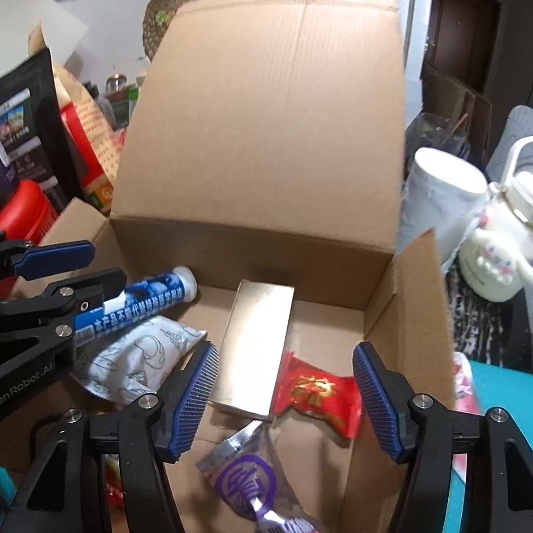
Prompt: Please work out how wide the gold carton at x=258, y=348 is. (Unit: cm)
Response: 4.5 cm

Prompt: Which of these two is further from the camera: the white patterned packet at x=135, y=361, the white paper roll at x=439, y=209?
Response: the white paper roll

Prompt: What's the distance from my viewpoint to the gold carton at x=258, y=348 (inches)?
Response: 7.3 in

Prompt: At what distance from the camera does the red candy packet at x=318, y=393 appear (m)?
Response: 0.174 m

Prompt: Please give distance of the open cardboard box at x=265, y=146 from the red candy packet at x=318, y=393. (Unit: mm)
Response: 173 mm

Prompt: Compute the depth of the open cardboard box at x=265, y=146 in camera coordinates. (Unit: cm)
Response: 17.8 cm

